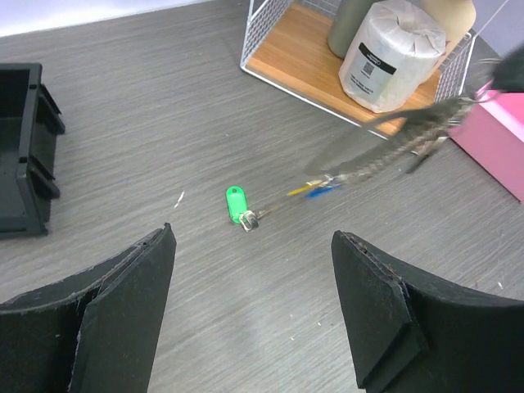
Looking at this frame, how far are the fingertips from the green key? Measure in cm. Number only. -> 24.8
